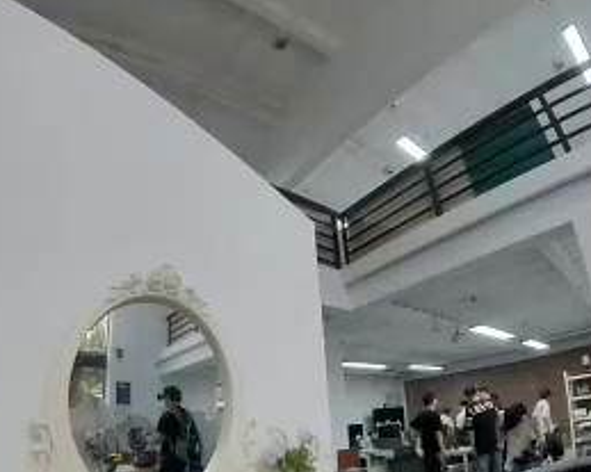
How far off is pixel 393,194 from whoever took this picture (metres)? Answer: Looks like 3.941 metres.
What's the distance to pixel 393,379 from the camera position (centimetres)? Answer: Maybe 520.0 centimetres.
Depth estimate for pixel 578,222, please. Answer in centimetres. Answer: Maybe 218.3 centimetres.
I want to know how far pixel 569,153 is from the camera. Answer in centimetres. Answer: The camera is 239.8 centimetres from pixel 569,153.
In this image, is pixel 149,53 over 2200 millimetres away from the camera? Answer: yes
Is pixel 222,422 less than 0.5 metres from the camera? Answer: no
